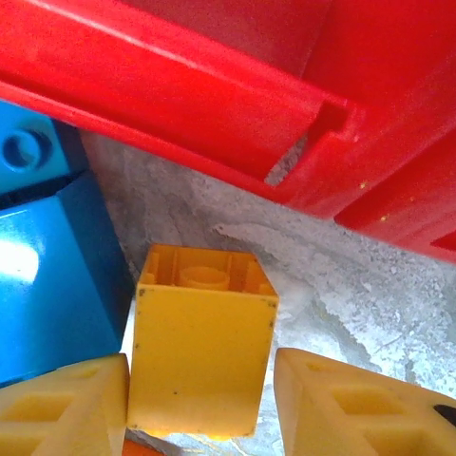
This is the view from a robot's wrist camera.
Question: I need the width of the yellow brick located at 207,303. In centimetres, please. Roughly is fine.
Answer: 3 centimetres.

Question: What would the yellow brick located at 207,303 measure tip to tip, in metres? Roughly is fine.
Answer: 0.05 metres.

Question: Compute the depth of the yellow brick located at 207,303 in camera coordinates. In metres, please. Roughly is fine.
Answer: 0.08 metres.

